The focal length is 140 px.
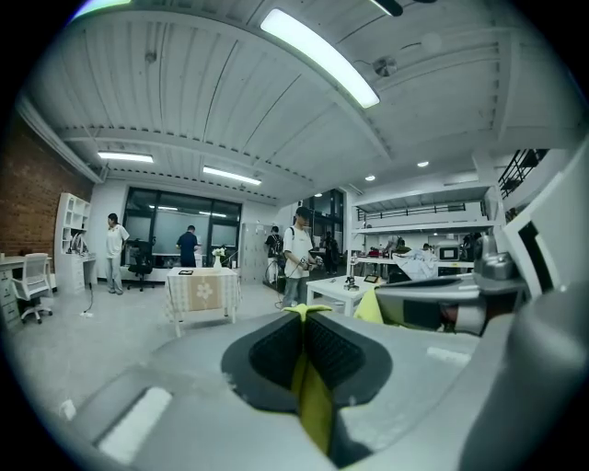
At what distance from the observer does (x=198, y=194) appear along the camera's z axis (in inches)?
141.48

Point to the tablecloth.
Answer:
(314, 387)

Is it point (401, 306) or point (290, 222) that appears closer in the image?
point (401, 306)

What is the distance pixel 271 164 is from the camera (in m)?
2.740

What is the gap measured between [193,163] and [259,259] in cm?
312.0

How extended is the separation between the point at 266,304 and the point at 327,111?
10.944 feet

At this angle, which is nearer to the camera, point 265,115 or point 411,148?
point 265,115

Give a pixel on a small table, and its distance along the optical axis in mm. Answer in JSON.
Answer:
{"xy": [202, 291], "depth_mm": 1339}

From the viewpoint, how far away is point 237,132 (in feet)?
5.882

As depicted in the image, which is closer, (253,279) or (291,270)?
(291,270)

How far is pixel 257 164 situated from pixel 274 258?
2354mm

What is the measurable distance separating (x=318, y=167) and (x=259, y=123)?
1.559 meters

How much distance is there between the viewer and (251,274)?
13.088 ft

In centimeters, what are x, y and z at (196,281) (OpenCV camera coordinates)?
(-112.0, 46.1, 130.3)

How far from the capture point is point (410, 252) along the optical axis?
150.5 centimetres

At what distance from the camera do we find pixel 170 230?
3170 mm

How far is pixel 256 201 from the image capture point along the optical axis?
4.669m

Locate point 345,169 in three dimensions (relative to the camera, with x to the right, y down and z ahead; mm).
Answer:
(1024, -1533, 2754)

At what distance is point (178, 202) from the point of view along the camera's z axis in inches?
130.21
